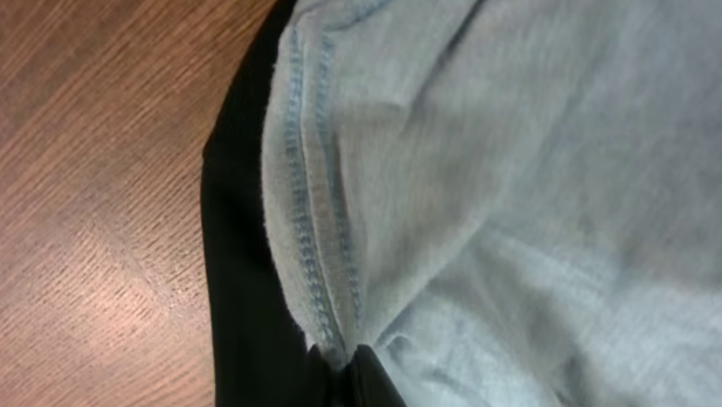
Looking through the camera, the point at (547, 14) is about 0.13 metres away.
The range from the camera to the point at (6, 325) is 0.18 metres.
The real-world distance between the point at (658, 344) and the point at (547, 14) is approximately 0.11 metres.
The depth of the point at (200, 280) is 0.17 metres.
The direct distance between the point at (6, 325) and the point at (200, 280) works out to 0.10 metres.
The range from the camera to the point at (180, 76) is 0.15 metres.
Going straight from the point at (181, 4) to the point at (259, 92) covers 0.04 metres.
